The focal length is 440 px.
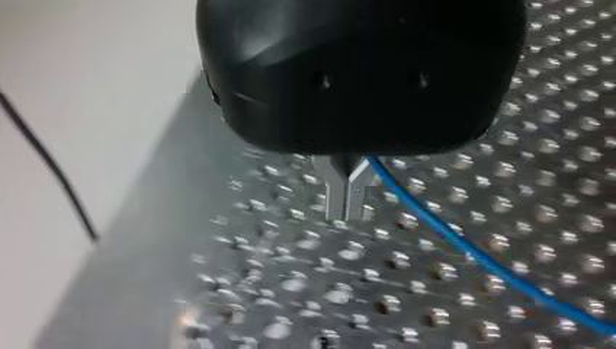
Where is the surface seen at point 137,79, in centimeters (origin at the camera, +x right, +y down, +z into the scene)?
(-10.3, -6.4, 25.9)

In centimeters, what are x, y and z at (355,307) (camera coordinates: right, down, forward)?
(1.8, 5.0, 18.4)

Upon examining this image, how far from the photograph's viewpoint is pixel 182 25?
28.3 centimetres

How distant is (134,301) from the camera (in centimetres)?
18.7

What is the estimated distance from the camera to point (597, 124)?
0.756ft

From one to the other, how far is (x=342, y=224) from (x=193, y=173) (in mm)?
79

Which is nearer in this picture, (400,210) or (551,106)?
(400,210)

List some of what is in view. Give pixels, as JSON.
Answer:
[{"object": "cable", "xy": [468, 247]}]

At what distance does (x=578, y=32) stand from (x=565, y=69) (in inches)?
1.36

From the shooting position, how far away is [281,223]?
20.5cm

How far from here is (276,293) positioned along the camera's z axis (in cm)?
18.8

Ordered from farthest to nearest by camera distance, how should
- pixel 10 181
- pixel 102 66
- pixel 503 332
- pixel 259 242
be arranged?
pixel 102 66
pixel 10 181
pixel 259 242
pixel 503 332

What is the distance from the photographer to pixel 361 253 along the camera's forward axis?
0.196m

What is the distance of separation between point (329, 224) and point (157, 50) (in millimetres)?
159

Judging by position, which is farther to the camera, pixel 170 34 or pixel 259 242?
pixel 170 34

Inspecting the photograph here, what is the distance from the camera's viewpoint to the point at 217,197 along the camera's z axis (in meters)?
0.213

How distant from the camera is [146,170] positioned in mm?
222

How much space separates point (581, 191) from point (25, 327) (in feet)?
0.839
